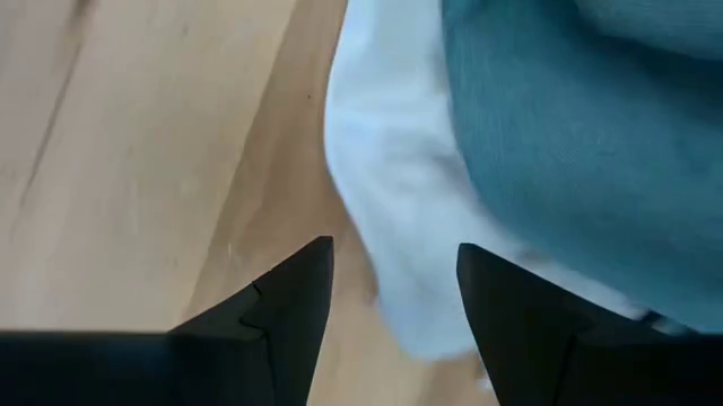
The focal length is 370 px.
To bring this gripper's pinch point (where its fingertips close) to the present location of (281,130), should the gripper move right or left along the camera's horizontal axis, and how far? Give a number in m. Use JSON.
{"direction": "left", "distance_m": 0.038}

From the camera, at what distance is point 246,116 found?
12.3 cm

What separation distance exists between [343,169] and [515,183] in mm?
63

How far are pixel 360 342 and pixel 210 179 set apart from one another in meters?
0.085

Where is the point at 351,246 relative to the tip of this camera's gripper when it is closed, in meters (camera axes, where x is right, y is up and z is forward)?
(-0.015, 0.002, 0.030)

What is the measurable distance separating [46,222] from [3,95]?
3.9 centimetres

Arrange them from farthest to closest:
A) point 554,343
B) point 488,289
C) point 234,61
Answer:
1. point 234,61
2. point 488,289
3. point 554,343

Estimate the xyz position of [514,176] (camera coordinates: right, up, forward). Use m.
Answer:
(0.056, 0.010, 0.134)

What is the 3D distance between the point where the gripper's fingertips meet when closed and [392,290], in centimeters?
3.7

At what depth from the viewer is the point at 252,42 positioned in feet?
0.390

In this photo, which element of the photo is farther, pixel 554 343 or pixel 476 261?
pixel 476 261

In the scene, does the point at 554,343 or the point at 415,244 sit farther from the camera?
the point at 415,244

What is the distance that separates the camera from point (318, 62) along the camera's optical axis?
0.125m

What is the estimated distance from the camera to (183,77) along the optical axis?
0.116 meters

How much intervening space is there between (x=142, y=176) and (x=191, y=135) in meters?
0.021

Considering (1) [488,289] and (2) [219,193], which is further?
(2) [219,193]

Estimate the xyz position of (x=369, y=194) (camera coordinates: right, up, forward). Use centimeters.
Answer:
(0.3, 0.3, 13.3)

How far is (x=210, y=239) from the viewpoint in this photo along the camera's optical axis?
0.128m

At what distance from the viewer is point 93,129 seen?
0.113 meters

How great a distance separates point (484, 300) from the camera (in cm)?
8.7

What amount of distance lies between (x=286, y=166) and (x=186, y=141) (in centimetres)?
3.3

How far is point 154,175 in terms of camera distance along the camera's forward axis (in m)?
0.120

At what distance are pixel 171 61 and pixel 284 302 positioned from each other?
0.301 ft

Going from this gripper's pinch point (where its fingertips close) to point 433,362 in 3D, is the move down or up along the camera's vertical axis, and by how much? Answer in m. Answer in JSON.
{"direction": "down", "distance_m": 0.050}

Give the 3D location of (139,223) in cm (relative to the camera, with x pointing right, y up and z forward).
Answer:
(-7.5, -0.7, 12.2)

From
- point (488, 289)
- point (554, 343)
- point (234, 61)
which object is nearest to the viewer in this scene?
point (554, 343)

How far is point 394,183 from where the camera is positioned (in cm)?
13.4
